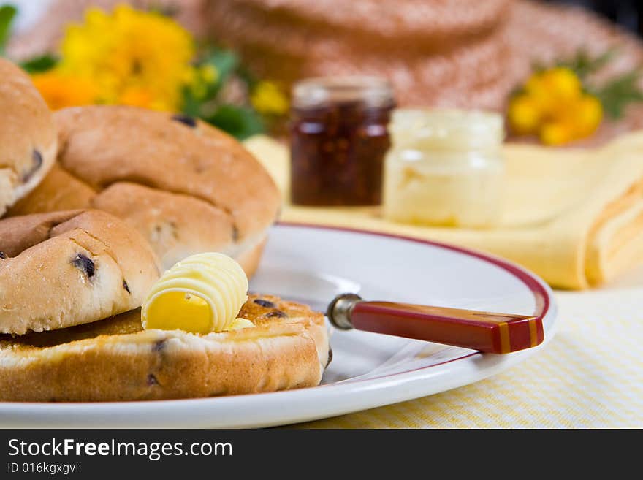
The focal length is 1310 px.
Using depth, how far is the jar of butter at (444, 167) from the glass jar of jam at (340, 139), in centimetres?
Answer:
About 5.6 centimetres apart.
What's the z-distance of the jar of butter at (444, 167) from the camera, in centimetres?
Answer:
The camera is 54.5 centimetres from the jar of butter at (444, 167).
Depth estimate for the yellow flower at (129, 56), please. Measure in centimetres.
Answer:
Close to 62.5 centimetres.
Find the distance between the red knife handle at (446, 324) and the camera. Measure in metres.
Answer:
0.354 metres or so.
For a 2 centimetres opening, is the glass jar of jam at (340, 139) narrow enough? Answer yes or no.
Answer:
no
